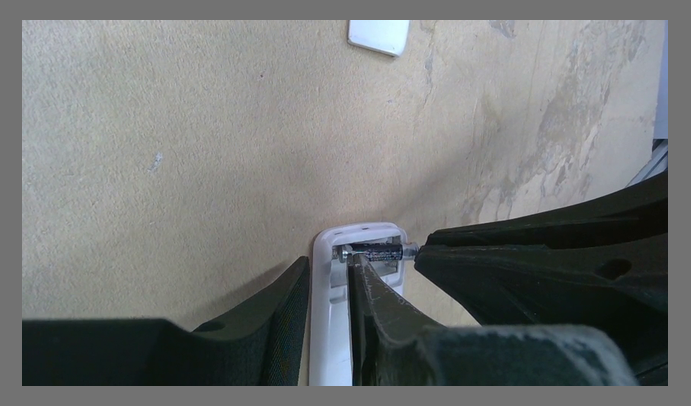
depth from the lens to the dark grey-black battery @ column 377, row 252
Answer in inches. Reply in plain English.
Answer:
The estimated depth of the dark grey-black battery @ column 377, row 252 from the camera is 6.6 inches.
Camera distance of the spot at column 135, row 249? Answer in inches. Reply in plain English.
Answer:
The distance between the lens and the spot at column 135, row 249 is 4.8 inches.
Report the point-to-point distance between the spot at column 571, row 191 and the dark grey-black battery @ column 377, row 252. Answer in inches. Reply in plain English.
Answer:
As the crow flies, the spot at column 571, row 191 to the dark grey-black battery @ column 377, row 252 is 11.0 inches.
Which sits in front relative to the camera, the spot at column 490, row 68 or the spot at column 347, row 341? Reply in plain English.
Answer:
Of the spot at column 347, row 341 and the spot at column 490, row 68, the one nearer the lens is the spot at column 347, row 341.
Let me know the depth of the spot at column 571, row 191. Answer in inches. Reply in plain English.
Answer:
The spot at column 571, row 191 has a depth from the camera of 13.3 inches.
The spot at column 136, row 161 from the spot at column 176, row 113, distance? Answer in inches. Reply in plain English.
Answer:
The straight-line distance between the spot at column 136, row 161 and the spot at column 176, row 113 is 0.9 inches.
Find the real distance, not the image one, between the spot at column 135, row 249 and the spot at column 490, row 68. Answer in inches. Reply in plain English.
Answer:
The 3D distance between the spot at column 135, row 249 and the spot at column 490, row 68 comes to 9.1 inches.
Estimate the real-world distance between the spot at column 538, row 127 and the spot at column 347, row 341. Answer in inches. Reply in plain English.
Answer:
The straight-line distance between the spot at column 538, row 127 and the spot at column 347, row 341 is 9.3 inches.
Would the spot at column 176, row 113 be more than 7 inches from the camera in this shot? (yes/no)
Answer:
no
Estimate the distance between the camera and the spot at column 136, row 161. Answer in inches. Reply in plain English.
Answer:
In this image, the depth of the spot at column 136, row 161 is roughly 4.6 inches.
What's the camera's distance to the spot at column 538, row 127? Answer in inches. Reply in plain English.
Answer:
Seen from the camera, the spot at column 538, row 127 lies at a depth of 10.8 inches.
